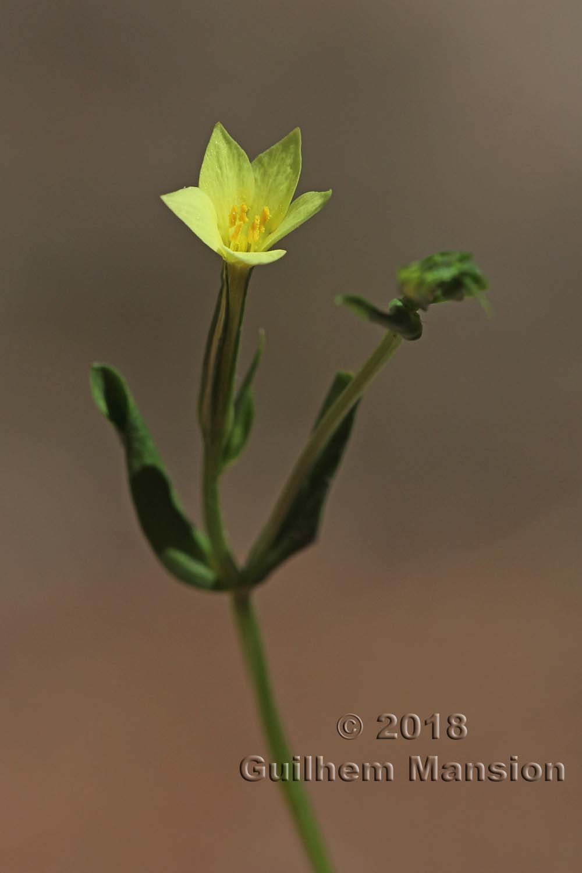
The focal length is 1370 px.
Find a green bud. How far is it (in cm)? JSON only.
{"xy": [442, 279], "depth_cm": 7.3}
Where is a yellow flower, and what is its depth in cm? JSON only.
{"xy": [247, 199], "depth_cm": 8.9}
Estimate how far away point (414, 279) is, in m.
0.074
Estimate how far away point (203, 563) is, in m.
0.083
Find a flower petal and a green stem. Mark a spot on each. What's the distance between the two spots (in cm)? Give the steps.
Flower petal: at (226, 176), depth ≈ 8.8 cm
Green stem: at (221, 408), depth ≈ 8.4 cm
Gap across the image ≈ 1.5 cm
Depth gap = 8.8 − 8.4 = 0.4 cm
Straight-line distance = √(gap across the image² + depth gap²) = √(1.5² + 0.4²) = 1.6 cm
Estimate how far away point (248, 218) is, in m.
0.089
